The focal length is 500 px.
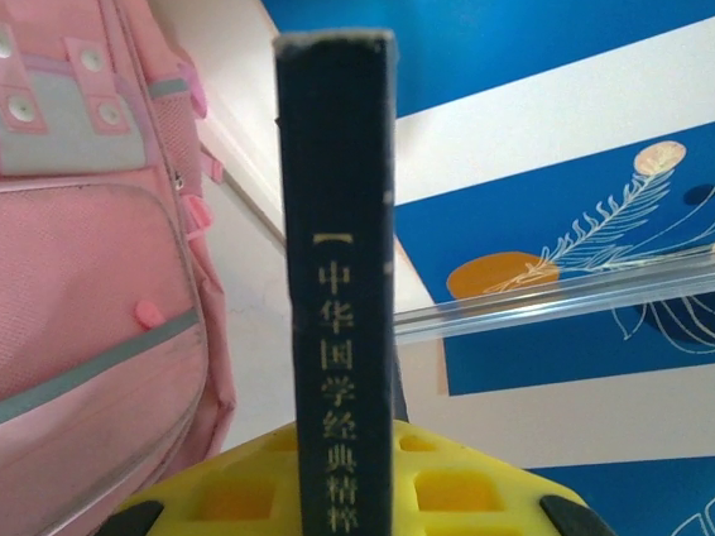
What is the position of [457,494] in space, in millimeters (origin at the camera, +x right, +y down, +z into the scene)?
(15, 33, 73)

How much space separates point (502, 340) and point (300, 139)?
77.5 centimetres

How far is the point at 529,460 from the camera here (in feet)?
2.22

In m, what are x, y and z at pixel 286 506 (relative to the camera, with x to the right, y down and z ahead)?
(-0.009, 0.030, 0.063)

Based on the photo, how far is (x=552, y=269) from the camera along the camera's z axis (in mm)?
720

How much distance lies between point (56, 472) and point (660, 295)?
740mm

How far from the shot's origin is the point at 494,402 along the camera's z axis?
2.398 ft

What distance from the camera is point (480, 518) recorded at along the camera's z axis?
0.198 feet

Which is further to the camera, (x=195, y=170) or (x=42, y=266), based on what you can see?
(x=195, y=170)

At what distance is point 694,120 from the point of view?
0.49 metres

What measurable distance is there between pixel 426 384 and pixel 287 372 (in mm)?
288

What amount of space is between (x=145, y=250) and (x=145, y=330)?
4.9 centimetres

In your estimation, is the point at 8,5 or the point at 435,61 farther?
the point at 435,61

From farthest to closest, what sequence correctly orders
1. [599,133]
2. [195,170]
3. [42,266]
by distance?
[599,133], [195,170], [42,266]

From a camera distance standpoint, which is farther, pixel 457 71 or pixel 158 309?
pixel 457 71

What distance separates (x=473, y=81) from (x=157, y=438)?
1.282ft

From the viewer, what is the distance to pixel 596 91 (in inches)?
18.43

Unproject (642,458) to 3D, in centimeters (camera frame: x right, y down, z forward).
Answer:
(35.6, 23.8, 62.9)

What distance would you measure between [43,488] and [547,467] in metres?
0.62

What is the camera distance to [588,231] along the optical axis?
647mm

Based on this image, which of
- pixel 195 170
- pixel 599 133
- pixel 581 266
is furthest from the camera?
pixel 581 266

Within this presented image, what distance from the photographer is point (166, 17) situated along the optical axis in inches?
15.80

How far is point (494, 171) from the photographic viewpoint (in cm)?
55.6
